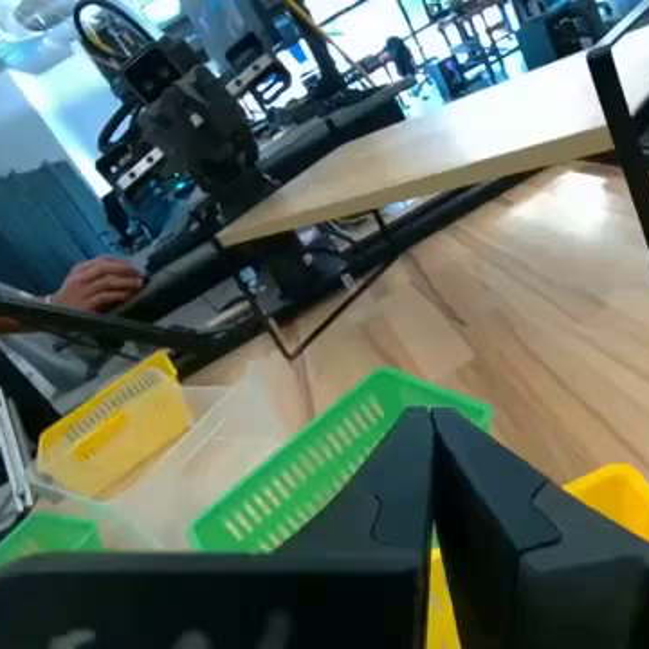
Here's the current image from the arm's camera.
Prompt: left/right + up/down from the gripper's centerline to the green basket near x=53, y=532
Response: left by 26 cm; down by 24 cm

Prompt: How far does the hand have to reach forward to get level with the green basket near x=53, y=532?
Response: 26 cm

